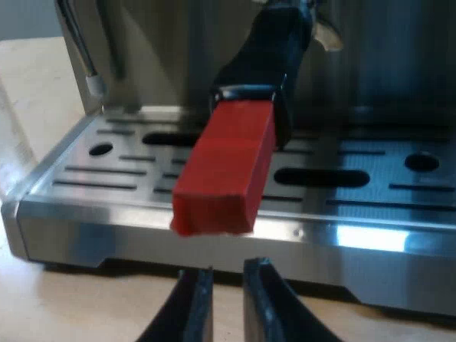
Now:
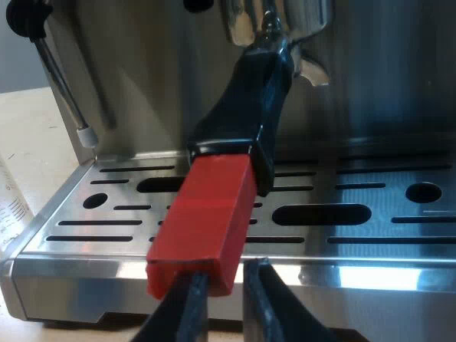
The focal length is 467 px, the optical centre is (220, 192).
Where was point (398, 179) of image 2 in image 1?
[398, 148]
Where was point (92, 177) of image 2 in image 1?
[98, 126]
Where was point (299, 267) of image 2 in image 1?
[296, 224]
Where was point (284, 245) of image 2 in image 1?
[284, 204]
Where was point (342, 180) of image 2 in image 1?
[343, 146]
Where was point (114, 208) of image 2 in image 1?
[119, 157]
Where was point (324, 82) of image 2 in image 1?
[337, 48]
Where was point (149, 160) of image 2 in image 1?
[154, 114]
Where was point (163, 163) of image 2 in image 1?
[169, 118]
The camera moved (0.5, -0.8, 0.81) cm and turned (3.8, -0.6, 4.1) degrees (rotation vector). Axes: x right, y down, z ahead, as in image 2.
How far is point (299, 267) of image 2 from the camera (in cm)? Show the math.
In image 1: (296, 224)
Lens distortion: small
Without the rotation = (296, 224) rotated by (-3.8, 0.6, -4.1) degrees = (305, 250)
Parallax in y = 250 - 267 = -17 px
Pixels from centre = 250 - 192 = 58 px
Depth = (focal length * move down - pixels from centre * move ahead) / parallax = (467 * (-0.8) - 58 * 0.81) / (-17) = (-373.6 - 46.98) / (-17) = -420.58 / (-17) = 24.7 cm
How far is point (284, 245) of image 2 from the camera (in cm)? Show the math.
In image 1: (284, 204)
Lens distortion: small
Without the rotation = (284, 204) rotated by (-3.8, 0.6, -4.1) degrees = (291, 230)
Parallax in y = 230 - 245 = -15 px
Pixels from centre = 230 - 192 = 38 px
Depth = (focal length * move down - pixels from centre * move ahead) / parallax = (467 * (-0.8) - 38 * 0.81) / (-15) = (-373.6 - 30.78) / (-15) = -404.38 / (-15) = 27.0 cm
